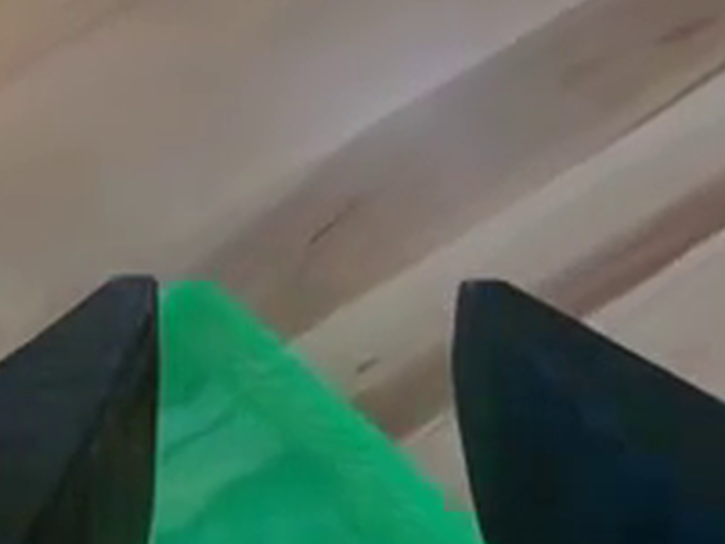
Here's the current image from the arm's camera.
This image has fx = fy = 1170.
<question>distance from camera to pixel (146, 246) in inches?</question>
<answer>Around 13.6 inches.</answer>
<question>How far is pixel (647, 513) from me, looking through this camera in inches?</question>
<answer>3.0 inches or so.</answer>
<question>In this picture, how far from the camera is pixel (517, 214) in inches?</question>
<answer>Roughly 15.1 inches from the viewpoint.</answer>
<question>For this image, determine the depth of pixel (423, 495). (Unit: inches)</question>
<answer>Pixel (423, 495) sits about 14.1 inches away.</answer>
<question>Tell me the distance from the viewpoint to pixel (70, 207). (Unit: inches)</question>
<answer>I'd estimate 13.3 inches.</answer>
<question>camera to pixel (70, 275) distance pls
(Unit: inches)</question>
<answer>Roughly 13.3 inches.</answer>
